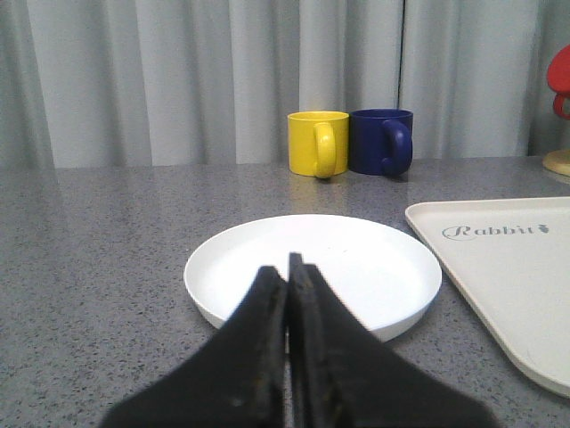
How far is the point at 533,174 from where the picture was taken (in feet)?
1.93

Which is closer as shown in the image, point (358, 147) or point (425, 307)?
point (425, 307)

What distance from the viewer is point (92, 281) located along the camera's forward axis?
1.136ft

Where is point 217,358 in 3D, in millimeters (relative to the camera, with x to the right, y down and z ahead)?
(-11, 27, 71)

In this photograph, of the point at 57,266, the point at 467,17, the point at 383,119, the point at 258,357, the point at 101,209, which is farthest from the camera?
the point at 467,17

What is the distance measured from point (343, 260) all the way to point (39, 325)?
0.740ft

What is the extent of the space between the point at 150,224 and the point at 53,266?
10.6cm

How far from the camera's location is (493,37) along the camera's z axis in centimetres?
63.7

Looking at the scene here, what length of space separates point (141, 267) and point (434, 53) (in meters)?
0.52

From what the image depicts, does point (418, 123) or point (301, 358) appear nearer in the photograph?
point (301, 358)

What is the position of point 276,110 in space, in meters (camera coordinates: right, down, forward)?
(-0.015, -0.132, 0.687)

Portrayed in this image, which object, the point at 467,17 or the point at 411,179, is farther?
the point at 467,17

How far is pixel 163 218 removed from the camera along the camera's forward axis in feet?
1.56

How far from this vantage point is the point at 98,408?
0.724 ft

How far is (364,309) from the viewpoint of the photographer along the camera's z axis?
291 millimetres

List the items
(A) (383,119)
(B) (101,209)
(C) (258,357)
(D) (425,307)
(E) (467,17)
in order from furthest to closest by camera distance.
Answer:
(E) (467,17)
(A) (383,119)
(B) (101,209)
(D) (425,307)
(C) (258,357)

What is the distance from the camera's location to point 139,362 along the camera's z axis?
0.25 meters

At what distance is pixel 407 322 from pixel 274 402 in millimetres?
208

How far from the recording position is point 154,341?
27.2 centimetres

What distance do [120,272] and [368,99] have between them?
0.46 meters

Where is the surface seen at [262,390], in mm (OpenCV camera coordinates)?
(-3, 28, 63)

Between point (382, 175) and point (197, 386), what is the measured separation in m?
0.57

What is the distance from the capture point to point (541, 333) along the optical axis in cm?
26.4
